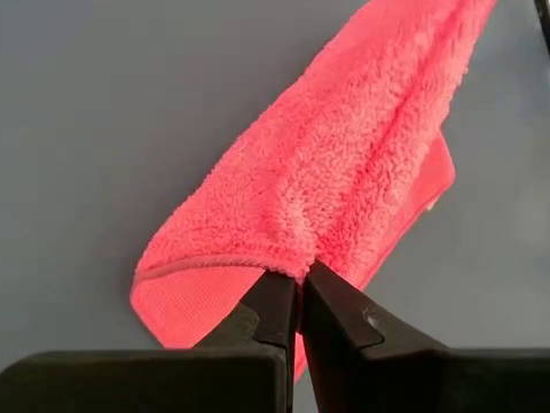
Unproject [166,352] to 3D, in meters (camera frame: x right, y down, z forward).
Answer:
(-0.011, 0.014, 0.036)

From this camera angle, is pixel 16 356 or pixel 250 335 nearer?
pixel 250 335

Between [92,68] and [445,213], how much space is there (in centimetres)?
31.4

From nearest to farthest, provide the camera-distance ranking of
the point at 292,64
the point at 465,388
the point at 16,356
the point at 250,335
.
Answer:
the point at 465,388
the point at 250,335
the point at 16,356
the point at 292,64

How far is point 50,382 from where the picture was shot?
0.115ft

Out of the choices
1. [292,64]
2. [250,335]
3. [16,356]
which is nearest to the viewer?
[250,335]

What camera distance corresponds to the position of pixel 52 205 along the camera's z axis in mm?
177

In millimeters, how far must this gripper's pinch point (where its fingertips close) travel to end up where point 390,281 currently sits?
218

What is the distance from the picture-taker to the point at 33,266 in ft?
0.558

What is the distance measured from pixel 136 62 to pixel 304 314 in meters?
0.179

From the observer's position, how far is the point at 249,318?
68 mm

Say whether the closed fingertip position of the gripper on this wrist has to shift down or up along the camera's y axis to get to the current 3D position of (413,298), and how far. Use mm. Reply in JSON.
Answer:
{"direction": "down", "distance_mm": 59}

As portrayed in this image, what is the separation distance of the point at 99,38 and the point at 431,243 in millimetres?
303

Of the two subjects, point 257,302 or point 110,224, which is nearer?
point 257,302

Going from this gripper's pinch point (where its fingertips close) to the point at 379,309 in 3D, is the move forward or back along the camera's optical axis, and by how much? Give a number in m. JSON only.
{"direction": "back", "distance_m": 0.036}

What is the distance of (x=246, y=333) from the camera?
0.206ft

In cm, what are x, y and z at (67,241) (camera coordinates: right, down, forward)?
(-10.3, 1.7, 17.9)

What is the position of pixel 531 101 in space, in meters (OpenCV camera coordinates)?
(0.320, -0.131, 0.474)

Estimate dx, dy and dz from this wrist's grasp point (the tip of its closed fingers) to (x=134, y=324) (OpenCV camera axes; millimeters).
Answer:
(-82, 43, 86)

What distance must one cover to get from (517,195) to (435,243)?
171 mm

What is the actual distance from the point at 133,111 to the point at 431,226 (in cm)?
27.0

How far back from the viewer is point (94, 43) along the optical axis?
193mm

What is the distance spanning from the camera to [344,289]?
0.270 feet

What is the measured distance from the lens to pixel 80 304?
0.181 m

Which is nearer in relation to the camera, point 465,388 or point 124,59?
point 465,388

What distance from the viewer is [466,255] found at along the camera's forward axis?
1.224ft
